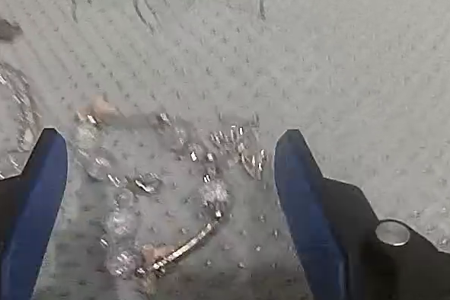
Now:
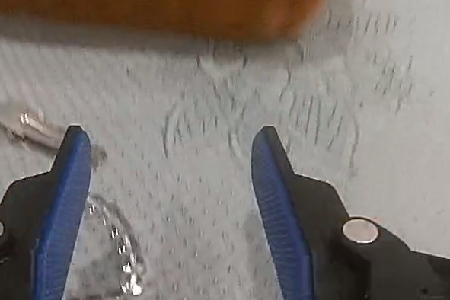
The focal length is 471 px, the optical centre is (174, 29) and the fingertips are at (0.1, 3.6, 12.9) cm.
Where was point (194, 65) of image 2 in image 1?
out of view
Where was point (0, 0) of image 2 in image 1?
out of view
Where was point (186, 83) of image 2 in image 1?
out of view
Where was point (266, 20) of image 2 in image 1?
out of view
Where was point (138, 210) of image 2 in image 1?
[51, 83]
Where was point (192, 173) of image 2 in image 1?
[99, 37]
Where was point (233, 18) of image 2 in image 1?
out of view
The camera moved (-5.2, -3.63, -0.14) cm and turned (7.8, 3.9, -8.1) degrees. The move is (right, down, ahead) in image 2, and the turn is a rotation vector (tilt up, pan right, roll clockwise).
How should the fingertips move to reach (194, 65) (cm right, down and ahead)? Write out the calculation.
In image 1: out of view, so can't triangulate
Depth ≈ 23.2 cm
Right of the camera = (x − centre x) × depth / focal length = (194 − 174) × 23.2 / 471 = 1.0 cm
Down from the camera = (y − centre y) × depth / focal length = (65 − 29) × 23.2 / 471 = 1.8 cm
Offset = (right, down, depth) − fingertips = (1.0, 1.8, 23.2) − (0.1, 3.6, 12.9) = (0.9, -1.8, 10.3) cm
Is that point where the fingertips would close? no
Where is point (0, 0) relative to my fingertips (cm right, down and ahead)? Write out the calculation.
In image 1: out of view, so can't triangulate
Depth ≈ 25.9 cm
Right of the camera ≈ -10.1 cm
Down from the camera ≈ -1.7 cm
Offset = (right, down, depth) − fingertips = (-10.1, -1.7, 25.9) − (0.1, 3.6, 12.9) = (-10.2, -5.3, 13.0) cm
Is that point where the fingertips would close? no
